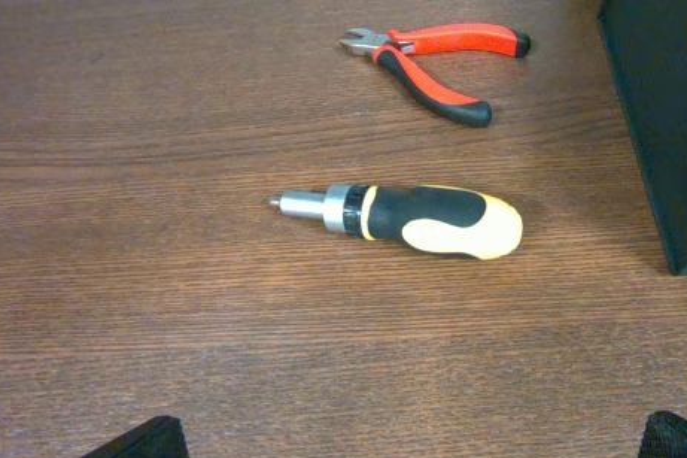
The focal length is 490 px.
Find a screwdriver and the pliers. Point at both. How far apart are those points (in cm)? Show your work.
Screwdriver: at (447, 221), depth ≈ 19.7 cm
Pliers: at (491, 38), depth ≈ 27.7 cm
Offset across the image ≈ 11.7 cm
Depth offset = 27.7 - 19.7 = 8.0 cm
Total distance = sqrt(offset across the image^2 + depth offset^2) = sqrt(11.7^2 + 8.0^2) = 14.2 cm
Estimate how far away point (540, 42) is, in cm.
28.9
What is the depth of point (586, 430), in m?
0.183
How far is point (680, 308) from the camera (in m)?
0.204
